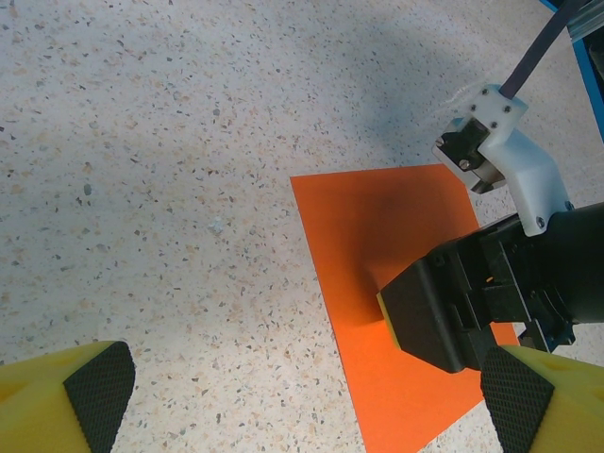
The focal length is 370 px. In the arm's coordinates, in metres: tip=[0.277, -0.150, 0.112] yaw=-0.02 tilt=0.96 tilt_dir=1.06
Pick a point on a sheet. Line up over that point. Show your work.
Sheet: at (377, 226)
Going straight down, the gripper lands at: (188, 356)
Gap right in the image ~ 0.126 m
Gap up in the image ~ 0.089 m
Image right, in the arm's axes = (cos(yaw), sin(yaw)) = (cos(-0.02), sin(-0.02)) = (1.000, -0.020)
Image up, in the arm's axes = (-sin(yaw), cos(yaw)) = (0.020, 1.000)
Move = gap right * image right + gap up * image up = 0.126 * (1.000, -0.020) + 0.089 * (0.020, 1.000) = (0.128, 0.086) m
Goal = tip + move = (0.277, -0.150) + (0.128, 0.086) = (0.405, -0.064) m
Distance to move = sqrt(0.128**2 + 0.086**2) = 0.154 m
Already lined up (within 0.02 m)? 0.154 >= 0.02, so no
